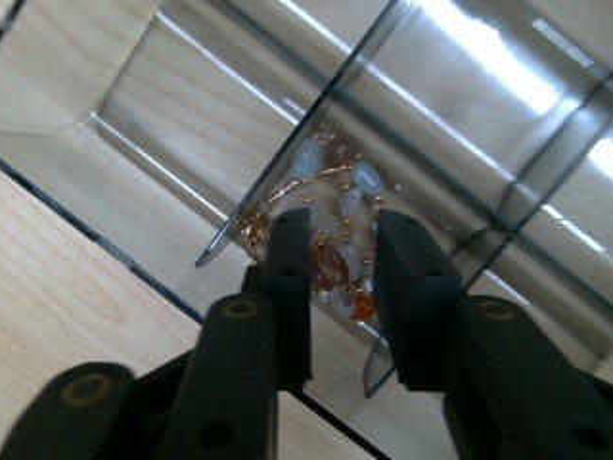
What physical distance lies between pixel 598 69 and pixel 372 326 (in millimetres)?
101

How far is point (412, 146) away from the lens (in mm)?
127

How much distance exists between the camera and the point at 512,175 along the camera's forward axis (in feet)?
0.411

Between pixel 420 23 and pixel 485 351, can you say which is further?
pixel 420 23

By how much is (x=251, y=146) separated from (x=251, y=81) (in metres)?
0.020

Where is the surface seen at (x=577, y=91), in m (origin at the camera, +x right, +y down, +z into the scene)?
(0.079, -0.041, 0.120)

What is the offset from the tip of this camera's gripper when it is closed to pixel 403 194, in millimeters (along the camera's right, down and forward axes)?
(20, -17, 17)

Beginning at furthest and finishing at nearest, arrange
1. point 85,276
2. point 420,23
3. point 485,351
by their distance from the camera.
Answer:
1. point 85,276
2. point 420,23
3. point 485,351

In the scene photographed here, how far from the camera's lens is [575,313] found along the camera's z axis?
0.130m

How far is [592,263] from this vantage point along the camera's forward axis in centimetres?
12.7

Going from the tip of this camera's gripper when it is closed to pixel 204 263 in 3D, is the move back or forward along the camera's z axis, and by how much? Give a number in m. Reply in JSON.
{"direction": "forward", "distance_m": 0.027}

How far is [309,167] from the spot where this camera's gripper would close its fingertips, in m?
0.033

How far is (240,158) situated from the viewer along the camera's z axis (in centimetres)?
13.3

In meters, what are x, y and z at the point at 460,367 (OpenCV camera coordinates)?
(0.025, 0.023, 0.068)

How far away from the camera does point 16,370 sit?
153 mm

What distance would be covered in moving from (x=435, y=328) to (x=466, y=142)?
7.2cm

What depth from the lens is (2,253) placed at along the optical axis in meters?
0.146

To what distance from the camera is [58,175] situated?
139 mm

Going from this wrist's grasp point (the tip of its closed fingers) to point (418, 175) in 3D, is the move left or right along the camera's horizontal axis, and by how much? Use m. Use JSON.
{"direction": "right", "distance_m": 0.025}

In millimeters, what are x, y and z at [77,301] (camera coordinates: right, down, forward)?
(-80, 25, 146)

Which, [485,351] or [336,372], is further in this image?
[336,372]

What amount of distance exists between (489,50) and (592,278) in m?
0.077

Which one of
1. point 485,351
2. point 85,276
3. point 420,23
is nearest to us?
point 485,351

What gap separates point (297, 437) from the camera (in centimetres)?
14.6

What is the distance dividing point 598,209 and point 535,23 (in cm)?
5.8

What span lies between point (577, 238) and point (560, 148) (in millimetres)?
28
